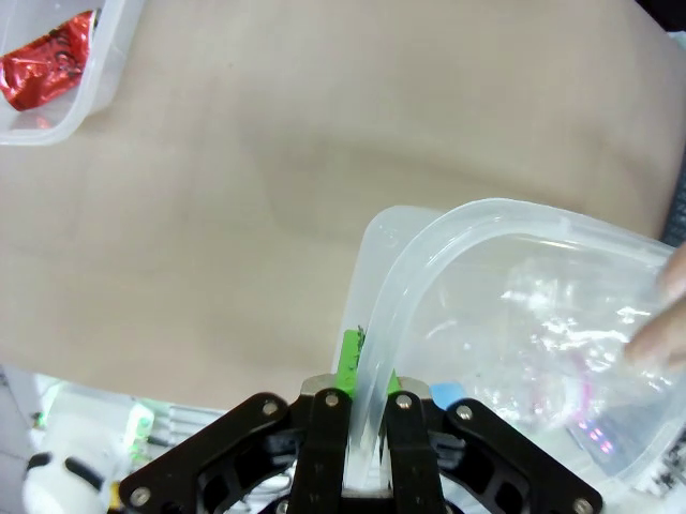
1. Distance of the spot at pixel [200, 444] relative to the spot at pixel [535, 76] in cm? No need to be exact. Answer in JSON.
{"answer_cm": 40}
2. Tell me how far into the scene the spot at pixel [465, 115] sits, measured from the camera. Use cm. No need to be exact. Answer in JSON.
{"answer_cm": 32}
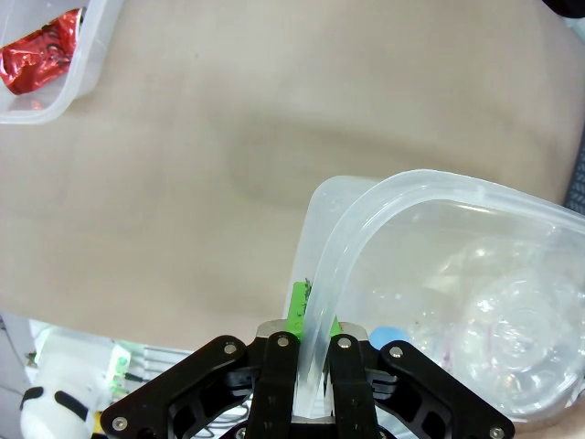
3. Distance of the spot at pixel [181, 66] relative to the spot at pixel [210, 45] in cm? No need to be exact. Answer in JSON.
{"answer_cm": 3}
4. Tell me how far into the scene the spot at pixel [58, 401] sits, measured from the camera. Use cm. No need to be exact. Answer in JSON.
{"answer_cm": 33}
